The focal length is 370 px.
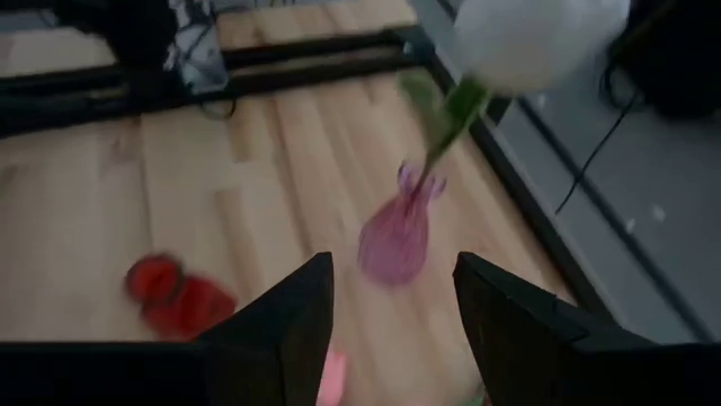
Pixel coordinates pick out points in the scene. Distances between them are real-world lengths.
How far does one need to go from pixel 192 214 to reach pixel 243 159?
0.084 meters

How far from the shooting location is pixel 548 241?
39.3cm

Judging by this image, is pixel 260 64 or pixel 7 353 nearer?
pixel 7 353

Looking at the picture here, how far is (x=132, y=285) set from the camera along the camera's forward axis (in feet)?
0.751

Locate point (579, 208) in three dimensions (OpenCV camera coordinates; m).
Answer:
(0.886, 0.013, 1.492)

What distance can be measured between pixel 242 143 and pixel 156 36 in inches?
5.33

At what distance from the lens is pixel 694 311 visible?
1.320 m

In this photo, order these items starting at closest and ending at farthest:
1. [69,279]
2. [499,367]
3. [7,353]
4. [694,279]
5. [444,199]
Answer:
[7,353], [499,367], [69,279], [444,199], [694,279]

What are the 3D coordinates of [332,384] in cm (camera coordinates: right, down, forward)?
(-2.4, 14.2, 28.9)

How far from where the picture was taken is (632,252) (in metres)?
1.418

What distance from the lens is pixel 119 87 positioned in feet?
1.404

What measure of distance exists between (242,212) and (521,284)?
1.119 ft

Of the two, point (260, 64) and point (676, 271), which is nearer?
point (260, 64)

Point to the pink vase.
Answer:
(393, 236)

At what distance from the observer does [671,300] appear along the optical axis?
52.44 inches

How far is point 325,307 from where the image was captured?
88mm

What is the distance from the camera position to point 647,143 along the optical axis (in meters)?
1.708

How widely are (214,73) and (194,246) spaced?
8.75 inches
